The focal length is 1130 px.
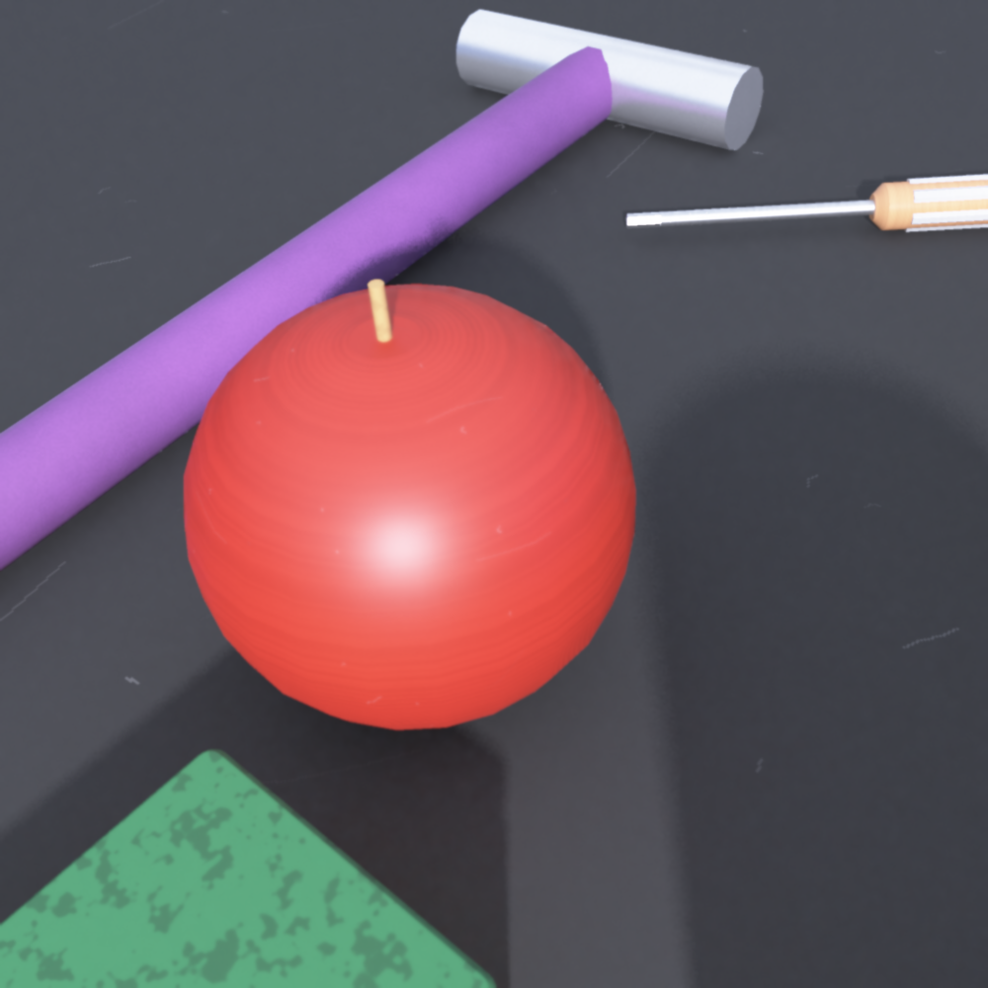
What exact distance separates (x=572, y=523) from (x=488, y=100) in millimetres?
285

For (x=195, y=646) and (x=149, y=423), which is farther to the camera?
(x=149, y=423)

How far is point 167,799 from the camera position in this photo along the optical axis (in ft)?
0.56

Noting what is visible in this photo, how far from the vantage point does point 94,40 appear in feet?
1.61

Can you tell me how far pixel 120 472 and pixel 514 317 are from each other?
0.390 ft

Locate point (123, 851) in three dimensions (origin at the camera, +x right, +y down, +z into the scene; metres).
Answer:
(-0.055, 0.053, 0.166)

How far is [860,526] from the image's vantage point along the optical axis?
250mm

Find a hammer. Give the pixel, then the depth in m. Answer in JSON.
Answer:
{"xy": [362, 248], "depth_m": 0.311}

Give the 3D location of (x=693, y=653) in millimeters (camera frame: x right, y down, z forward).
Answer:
(40, 32, 228)

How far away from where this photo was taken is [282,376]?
18.3cm

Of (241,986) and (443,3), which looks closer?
(241,986)

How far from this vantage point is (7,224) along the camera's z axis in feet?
1.24

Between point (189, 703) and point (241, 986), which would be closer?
point (241, 986)

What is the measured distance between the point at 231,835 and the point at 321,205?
25.2 cm

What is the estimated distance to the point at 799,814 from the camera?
0.658 feet

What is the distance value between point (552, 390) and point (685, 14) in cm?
34.3

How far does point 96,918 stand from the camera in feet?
0.52

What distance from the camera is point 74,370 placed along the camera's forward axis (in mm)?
314
